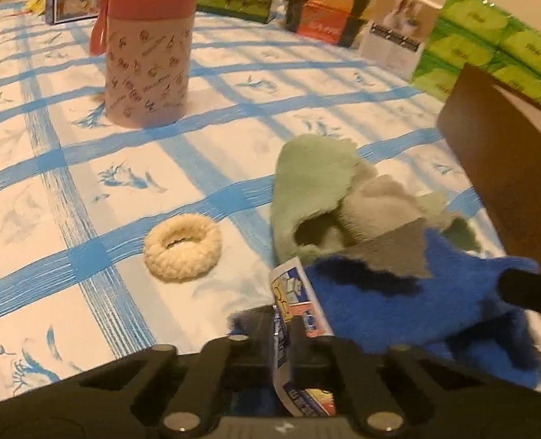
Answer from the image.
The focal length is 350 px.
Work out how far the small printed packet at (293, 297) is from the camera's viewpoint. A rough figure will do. Somewhere near 15 cm.
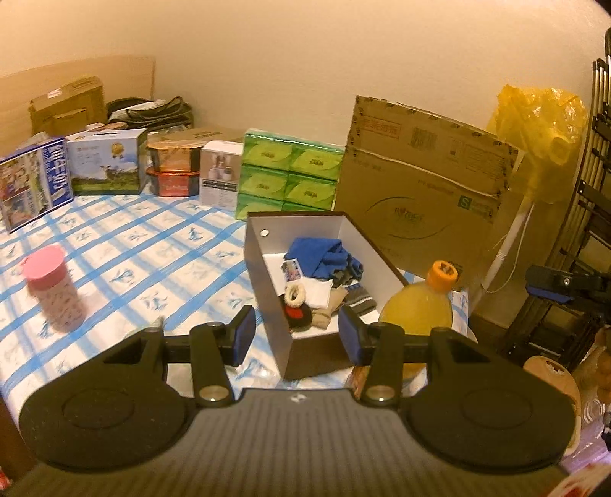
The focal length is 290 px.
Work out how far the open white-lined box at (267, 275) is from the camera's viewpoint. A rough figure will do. Somewhere near 46 cm.
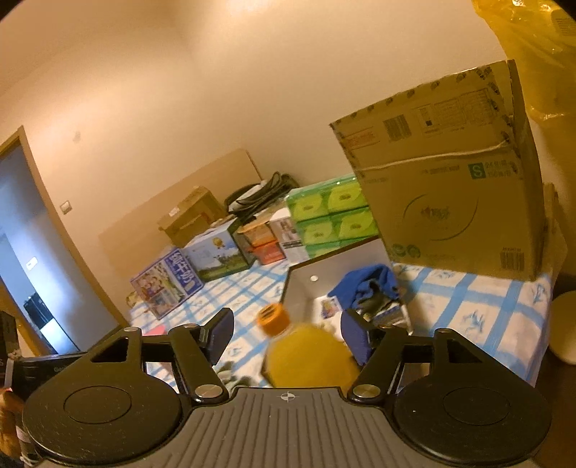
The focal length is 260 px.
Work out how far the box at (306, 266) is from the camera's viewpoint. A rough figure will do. Somewhere near 69 cm.
